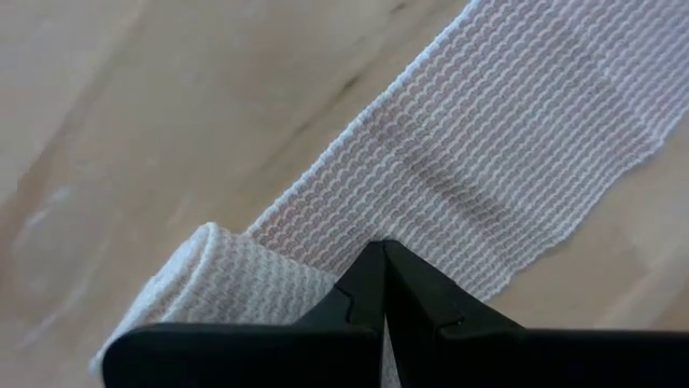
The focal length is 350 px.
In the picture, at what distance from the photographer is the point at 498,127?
0.288 ft

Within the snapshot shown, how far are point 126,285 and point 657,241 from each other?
14.8cm

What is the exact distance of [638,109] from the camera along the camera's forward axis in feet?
0.292

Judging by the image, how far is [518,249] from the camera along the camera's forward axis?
3.82 inches

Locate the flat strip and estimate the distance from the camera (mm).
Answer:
[420, 205], 92 mm

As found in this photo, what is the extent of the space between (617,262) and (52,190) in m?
0.151

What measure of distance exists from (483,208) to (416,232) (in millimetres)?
19

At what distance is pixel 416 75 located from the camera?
82 millimetres

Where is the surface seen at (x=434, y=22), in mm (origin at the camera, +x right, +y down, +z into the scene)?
(20, -40, 79)

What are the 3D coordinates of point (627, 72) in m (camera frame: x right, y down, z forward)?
(0.071, -0.031, 0.087)

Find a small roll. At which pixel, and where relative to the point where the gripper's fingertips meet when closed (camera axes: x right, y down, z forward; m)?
(215, 286), offset (-0.041, 0.001, -0.029)

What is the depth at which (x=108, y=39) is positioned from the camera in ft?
0.243

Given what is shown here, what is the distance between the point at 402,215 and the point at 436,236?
1.2 centimetres

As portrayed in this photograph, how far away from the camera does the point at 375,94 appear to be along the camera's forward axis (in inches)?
3.23

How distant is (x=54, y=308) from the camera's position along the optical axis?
91 millimetres

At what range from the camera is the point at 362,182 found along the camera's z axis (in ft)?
0.287
